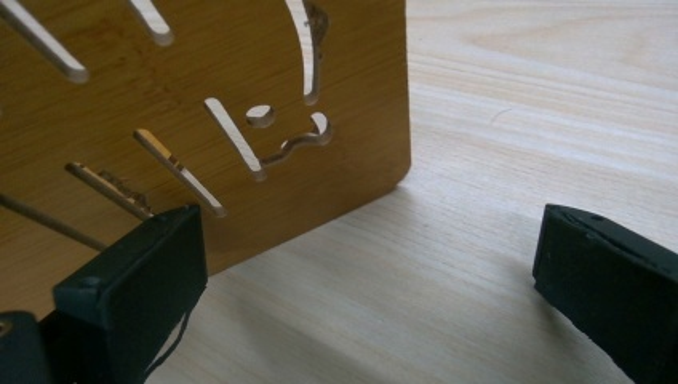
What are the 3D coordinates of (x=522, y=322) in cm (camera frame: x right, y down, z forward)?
(5.1, 3.6, 9.6)

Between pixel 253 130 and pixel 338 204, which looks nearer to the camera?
pixel 253 130

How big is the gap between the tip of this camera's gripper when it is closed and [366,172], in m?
0.019

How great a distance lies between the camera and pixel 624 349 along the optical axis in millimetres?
65

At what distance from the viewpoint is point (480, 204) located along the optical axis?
0.116 metres

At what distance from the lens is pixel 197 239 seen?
77mm

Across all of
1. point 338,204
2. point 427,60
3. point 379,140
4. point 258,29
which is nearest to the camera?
point 258,29

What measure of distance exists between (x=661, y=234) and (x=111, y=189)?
144 mm

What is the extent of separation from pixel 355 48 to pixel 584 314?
73 millimetres

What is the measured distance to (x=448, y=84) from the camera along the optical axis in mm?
146

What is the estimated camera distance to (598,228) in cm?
7.0

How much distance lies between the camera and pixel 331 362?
10.0 cm

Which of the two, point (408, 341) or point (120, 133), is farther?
point (408, 341)

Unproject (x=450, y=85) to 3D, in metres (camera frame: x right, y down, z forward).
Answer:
(0.047, -0.044, 0.145)

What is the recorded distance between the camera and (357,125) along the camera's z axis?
0.083 meters

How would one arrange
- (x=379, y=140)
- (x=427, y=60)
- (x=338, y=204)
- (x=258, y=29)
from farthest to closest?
(x=427, y=60), (x=338, y=204), (x=379, y=140), (x=258, y=29)

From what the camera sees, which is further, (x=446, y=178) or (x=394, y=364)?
(x=446, y=178)

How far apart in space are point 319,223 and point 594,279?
78mm

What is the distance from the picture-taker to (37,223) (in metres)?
0.068

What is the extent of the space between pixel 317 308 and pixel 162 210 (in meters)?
0.055

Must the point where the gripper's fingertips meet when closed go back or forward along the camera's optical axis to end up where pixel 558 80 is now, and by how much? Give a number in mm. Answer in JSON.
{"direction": "forward", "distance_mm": 23}

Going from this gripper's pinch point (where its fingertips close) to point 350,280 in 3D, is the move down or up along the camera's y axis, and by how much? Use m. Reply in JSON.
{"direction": "down", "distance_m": 0.022}

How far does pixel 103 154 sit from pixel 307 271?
7.0 cm

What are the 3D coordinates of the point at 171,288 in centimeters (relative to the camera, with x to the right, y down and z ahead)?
(-3.3, 1.9, 6.8)

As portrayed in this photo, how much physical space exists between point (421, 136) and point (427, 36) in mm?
61

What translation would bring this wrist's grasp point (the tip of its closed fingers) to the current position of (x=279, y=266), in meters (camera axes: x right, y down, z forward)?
(-0.029, 0.019, 0.006)

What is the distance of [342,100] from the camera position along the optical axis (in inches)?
2.98
